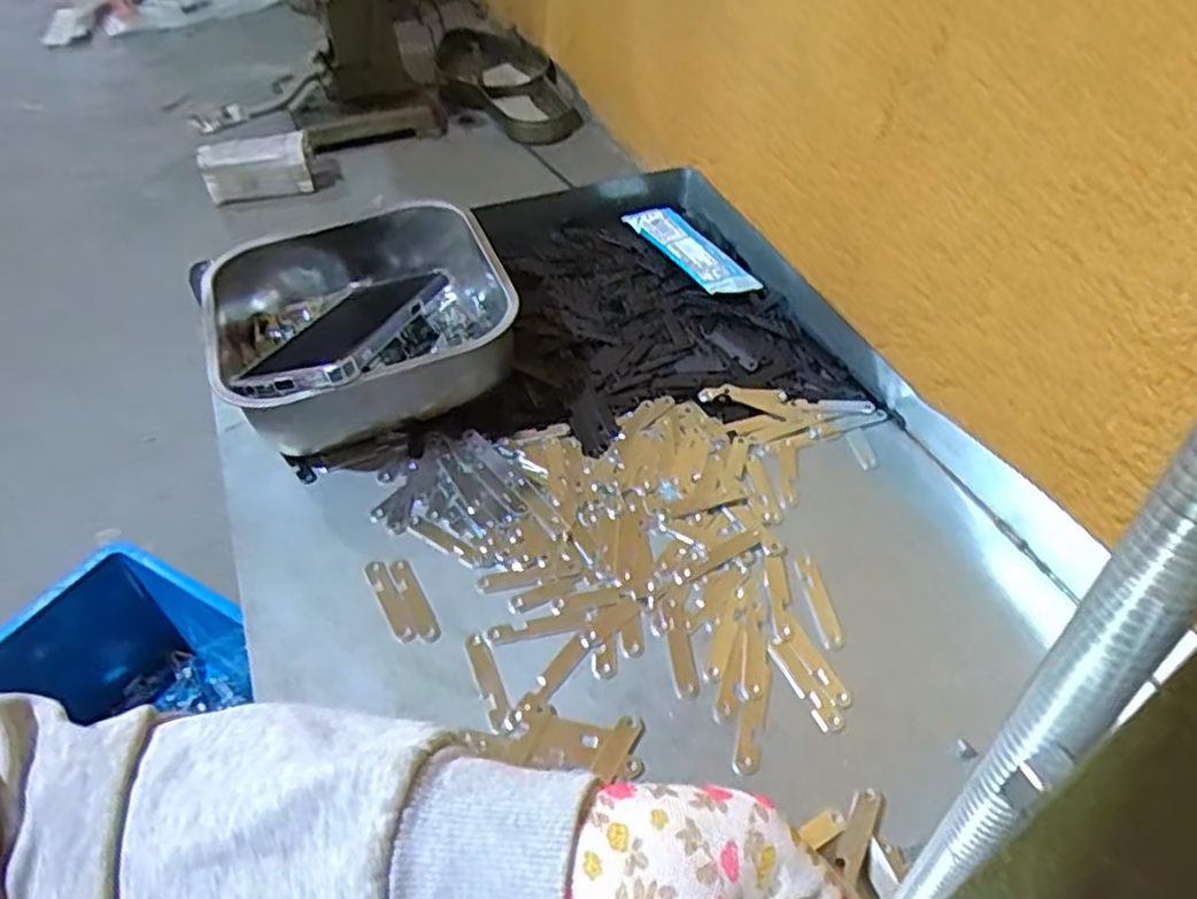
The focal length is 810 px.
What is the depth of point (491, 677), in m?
0.378
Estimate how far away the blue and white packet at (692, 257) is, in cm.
62.0
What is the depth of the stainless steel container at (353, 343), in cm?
52.4
